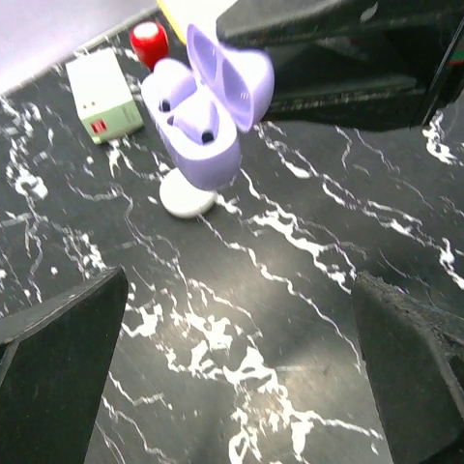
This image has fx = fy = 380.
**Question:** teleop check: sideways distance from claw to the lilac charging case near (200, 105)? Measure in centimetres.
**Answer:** left by 1.1 cm

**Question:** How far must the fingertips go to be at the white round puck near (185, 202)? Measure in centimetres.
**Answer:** approx. 18.0 cm

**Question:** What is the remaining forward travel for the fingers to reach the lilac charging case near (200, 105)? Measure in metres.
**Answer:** approx. 0.022 m

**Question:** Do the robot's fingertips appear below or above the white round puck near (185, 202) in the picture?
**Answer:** below

